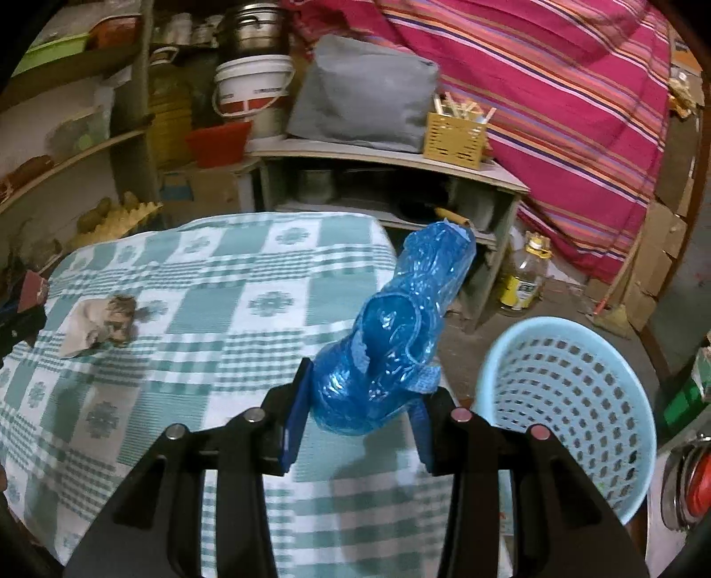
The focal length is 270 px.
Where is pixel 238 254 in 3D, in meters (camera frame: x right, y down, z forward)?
(-0.172, -0.055, 0.371)

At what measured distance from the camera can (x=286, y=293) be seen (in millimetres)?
308

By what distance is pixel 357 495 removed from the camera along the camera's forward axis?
145 mm

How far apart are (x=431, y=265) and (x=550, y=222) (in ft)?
3.997

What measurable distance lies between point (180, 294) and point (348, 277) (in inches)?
8.61

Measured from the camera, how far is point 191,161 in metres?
0.795

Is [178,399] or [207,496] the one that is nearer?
[207,496]

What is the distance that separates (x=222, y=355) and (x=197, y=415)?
6.7cm

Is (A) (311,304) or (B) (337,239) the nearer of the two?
(A) (311,304)

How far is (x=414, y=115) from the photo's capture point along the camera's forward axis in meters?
0.629

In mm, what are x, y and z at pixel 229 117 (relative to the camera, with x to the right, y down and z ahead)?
(-456, -623, 754)

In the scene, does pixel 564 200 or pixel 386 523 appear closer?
pixel 386 523

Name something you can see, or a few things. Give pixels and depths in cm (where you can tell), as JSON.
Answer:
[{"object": "low shelf", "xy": [386, 155], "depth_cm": 64.6}, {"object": "crumpled brownish paper", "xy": [97, 327]}, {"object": "grey bag", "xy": [365, 93], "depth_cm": 62.0}, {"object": "striped curtain", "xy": [555, 90]}, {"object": "yellow box", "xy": [456, 131], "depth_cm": 58.8}, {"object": "light blue trash basket", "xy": [568, 400], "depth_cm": 27.5}]

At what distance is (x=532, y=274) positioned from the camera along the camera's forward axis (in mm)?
924

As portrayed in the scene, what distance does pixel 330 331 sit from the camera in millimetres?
264

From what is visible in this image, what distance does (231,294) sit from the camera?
30.3 centimetres

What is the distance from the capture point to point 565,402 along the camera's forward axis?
0.279 m

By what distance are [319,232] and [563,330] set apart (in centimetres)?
37.2
